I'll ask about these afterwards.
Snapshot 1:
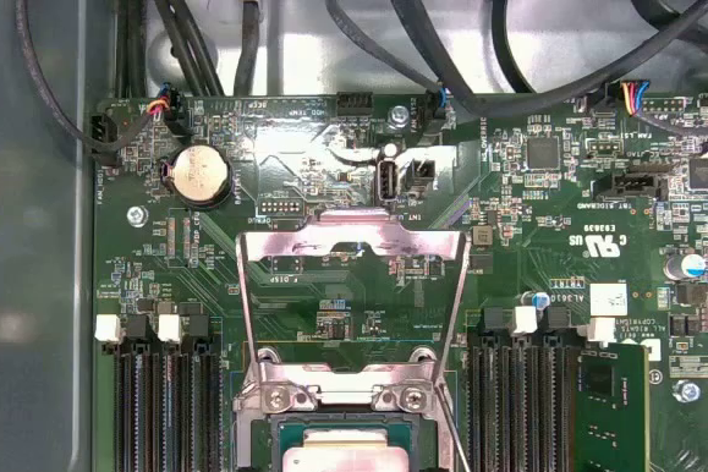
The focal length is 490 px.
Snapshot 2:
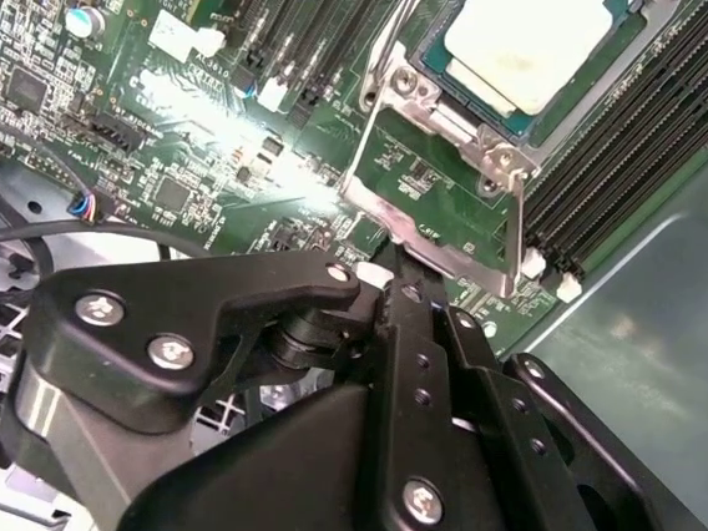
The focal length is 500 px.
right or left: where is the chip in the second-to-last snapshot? right
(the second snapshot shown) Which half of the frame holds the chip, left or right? left
